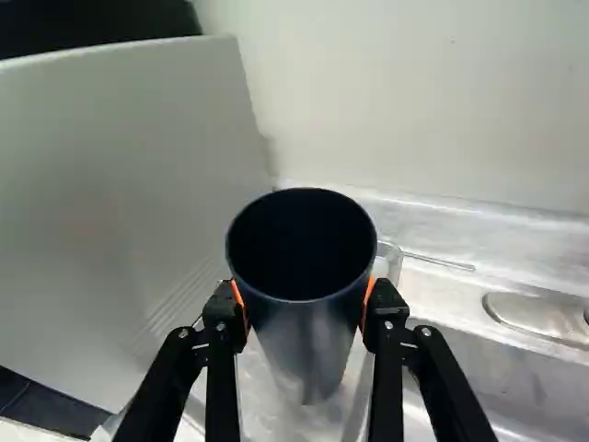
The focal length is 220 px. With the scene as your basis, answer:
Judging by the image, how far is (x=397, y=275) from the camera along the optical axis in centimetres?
34.4

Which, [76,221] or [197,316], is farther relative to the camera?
[197,316]

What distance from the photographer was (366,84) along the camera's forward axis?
30.0 cm

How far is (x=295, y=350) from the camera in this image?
0.354 feet

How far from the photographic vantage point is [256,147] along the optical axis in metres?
0.334

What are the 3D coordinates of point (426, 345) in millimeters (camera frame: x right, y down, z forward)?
(62, 58, 111)

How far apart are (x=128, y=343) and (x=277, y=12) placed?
437mm

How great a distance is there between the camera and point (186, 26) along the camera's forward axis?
24.2cm

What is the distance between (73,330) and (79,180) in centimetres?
12.2

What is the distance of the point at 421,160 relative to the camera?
32.8 centimetres

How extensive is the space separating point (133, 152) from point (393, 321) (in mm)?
245

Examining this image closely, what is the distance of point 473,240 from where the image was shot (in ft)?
1.109

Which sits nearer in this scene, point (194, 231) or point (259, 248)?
point (259, 248)

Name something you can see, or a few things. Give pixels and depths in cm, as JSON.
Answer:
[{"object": "dark cup", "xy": [308, 354], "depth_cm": 11.0}, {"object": "tray", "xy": [277, 415], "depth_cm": 23.9}]

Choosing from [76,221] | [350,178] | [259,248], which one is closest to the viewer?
[259,248]

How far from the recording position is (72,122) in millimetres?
154

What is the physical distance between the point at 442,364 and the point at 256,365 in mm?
245

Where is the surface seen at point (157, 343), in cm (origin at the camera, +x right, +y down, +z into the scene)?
(-16.7, 13.0, 25.1)
